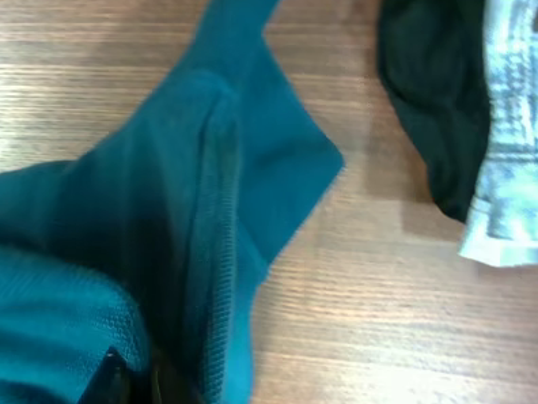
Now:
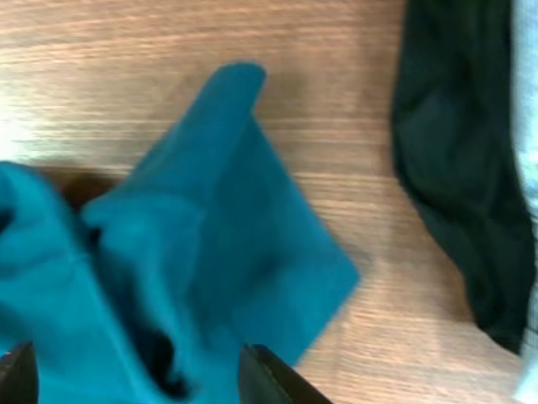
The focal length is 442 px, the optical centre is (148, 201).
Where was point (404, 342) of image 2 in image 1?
[374, 221]
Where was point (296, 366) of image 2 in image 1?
[287, 246]
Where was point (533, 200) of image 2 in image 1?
[492, 85]
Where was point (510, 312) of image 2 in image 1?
[462, 185]
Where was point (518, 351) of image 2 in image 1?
[464, 217]
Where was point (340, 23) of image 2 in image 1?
out of view
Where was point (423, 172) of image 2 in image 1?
[402, 71]
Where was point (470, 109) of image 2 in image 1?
[447, 13]
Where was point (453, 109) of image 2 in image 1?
[433, 13]
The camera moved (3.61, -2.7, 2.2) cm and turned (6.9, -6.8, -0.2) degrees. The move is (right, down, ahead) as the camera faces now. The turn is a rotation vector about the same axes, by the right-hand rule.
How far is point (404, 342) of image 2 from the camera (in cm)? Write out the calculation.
Same point in image 1: (374, 221)
Lens distortion: small
With the camera's turn undone = (374, 221) rotated by (-6.9, 6.8, 0.2) degrees = (448, 279)
Parallax in y = 279 - 342 = -63 px
Pixels from centre = 279 - 201 = 78 px
Depth = (focal length * move down - pixels from centre * move ahead) / parallax = (442 * (-2.7) - 78 * 2.2) / (-63) = (-1193.4 - 171.6) / (-63) = -1365 / (-63) = 21.7 cm
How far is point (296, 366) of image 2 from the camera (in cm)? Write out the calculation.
Same point in image 1: (287, 246)
Lens distortion: small
With the camera's turn undone = (287, 246) rotated by (-6.9, 6.8, 0.2) degrees = (351, 305)
Parallax in y = 305 - 366 = -61 px
Pixels from centre = 305 - 201 = 104 px
Depth = (focal length * move down - pixels from centre * move ahead) / parallax = (442 * (-2.7) - 104 * 2.2) / (-61) = (-1193.4 - 228.8) / (-61) = -1422.2 / (-61) = 23.3 cm
